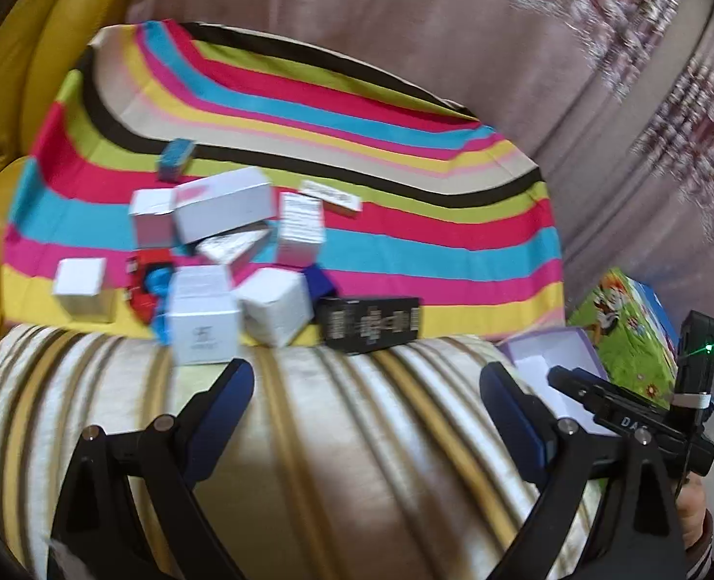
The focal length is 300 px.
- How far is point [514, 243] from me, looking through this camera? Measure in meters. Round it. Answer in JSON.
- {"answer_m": 0.48}
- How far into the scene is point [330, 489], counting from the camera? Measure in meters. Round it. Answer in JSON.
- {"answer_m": 0.11}
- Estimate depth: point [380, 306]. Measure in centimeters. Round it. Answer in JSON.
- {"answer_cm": 22}
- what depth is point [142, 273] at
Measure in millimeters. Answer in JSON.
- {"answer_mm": 161}
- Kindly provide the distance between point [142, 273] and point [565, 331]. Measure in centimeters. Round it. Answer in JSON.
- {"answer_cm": 60}
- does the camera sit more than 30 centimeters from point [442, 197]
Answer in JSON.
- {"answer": true}
